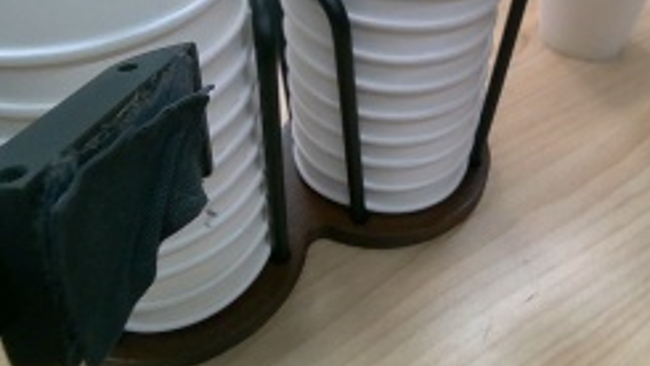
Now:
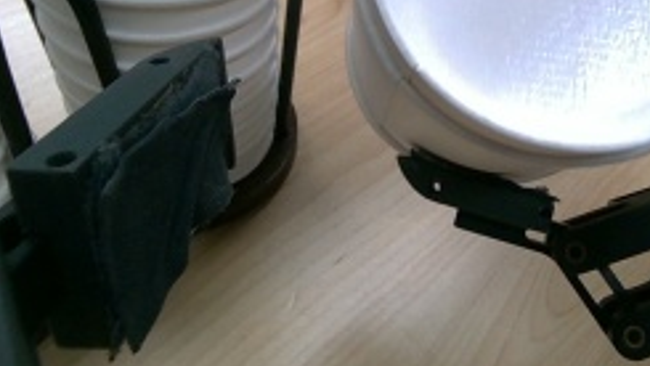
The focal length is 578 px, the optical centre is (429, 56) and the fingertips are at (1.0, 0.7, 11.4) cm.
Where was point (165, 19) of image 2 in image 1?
[405, 42]
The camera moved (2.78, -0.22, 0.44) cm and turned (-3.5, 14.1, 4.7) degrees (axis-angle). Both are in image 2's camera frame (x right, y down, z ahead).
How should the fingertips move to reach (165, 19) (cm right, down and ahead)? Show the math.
In image 1: (405, 42)
Lens distortion: small
With the camera's turn undone = (405, 42) rotated by (3.5, -14.1, -4.7) degrees = (255, 13)
Parallax in x = 255 - 165 = 90 px
Pixels from centre = 255 - 429 = -174 px
Depth = (focal length * move right - pixels from centre * move ahead) / parallax = (578 * 2.78 - (-174) * 0.44) / 90 = (1606.84 - (-76.56)) / 90 = 1683.4 / 90 = 18.7 cm
Right of the camera = (x - centre x) * depth / focal length = (165 - 429) * 18.7 / 578 = -8.5 cm
Down from the camera = (y - centre y) * depth / focal length = (19 - 56) * 18.7 / 578 = -1.2 cm
Offset = (right, down, depth) - fingertips = (-8.5, -1.2, 18.7) - (1.0, 0.7, 11.4) = (-9.5, -1.9, 7.3) cm
Between the fingers? no
